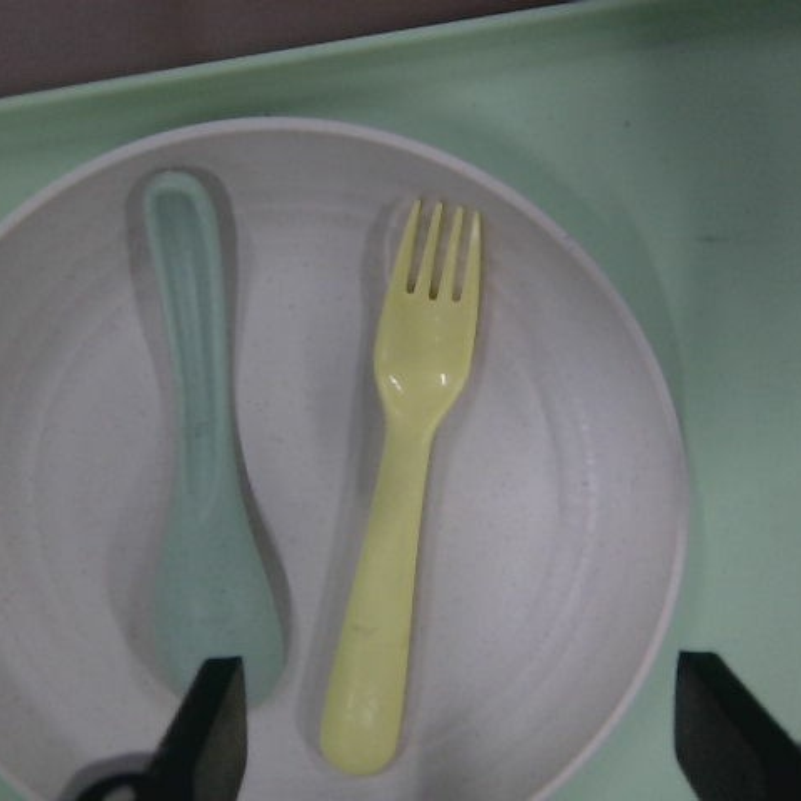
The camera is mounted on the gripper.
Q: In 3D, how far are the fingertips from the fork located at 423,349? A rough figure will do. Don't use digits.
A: Eighty-two millimetres.
